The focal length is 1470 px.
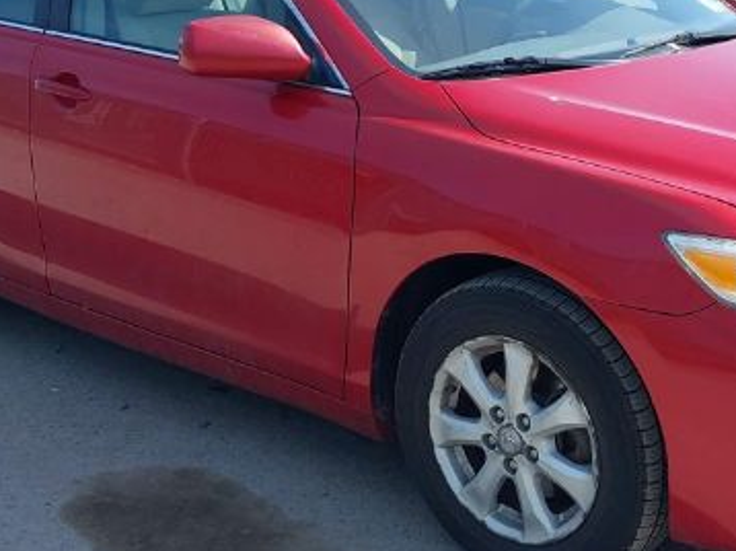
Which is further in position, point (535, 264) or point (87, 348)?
point (87, 348)

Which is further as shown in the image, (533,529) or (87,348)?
(87,348)

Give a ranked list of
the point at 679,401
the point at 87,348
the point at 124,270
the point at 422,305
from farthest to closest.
the point at 87,348 > the point at 124,270 > the point at 422,305 > the point at 679,401

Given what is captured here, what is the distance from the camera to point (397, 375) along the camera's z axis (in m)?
3.65

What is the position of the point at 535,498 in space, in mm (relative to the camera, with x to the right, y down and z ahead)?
(392, 521, 3429)

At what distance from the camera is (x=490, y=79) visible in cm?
369

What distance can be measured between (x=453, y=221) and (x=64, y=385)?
78.7 inches

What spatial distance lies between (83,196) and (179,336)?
0.54 metres

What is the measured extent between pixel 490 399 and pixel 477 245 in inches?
14.6

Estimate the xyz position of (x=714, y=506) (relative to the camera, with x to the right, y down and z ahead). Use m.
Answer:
(0.74, 0.49, 3.10)

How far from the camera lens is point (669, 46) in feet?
13.5

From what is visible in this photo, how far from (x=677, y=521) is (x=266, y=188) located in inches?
55.0

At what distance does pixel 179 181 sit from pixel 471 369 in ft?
3.62

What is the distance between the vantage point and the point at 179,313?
13.8 feet

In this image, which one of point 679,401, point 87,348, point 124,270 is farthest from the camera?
point 87,348

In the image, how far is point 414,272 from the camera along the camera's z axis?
3.55m

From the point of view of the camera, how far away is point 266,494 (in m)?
4.10

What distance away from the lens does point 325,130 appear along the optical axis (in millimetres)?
3731

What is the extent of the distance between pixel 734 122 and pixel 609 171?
16.6 inches

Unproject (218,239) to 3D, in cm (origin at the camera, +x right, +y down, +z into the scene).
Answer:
(-40, -10, 403)

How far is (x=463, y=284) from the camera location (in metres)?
3.44

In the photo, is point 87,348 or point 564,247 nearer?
point 564,247

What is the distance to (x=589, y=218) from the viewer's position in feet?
10.4
